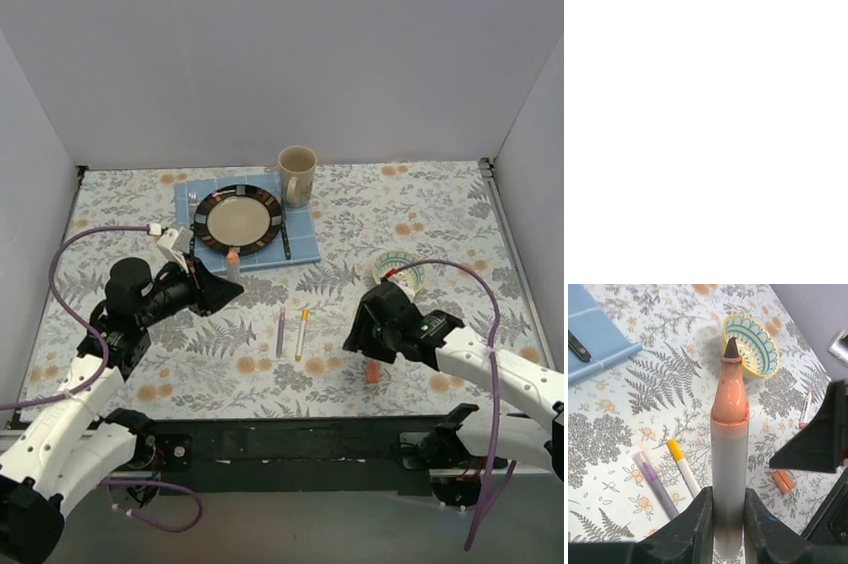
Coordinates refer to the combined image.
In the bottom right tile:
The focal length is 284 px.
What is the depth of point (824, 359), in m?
0.747
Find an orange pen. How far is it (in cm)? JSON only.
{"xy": [730, 422], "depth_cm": 9.8}
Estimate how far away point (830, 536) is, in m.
0.508
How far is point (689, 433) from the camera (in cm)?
41.1
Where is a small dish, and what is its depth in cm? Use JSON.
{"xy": [753, 342], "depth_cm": 52.3}
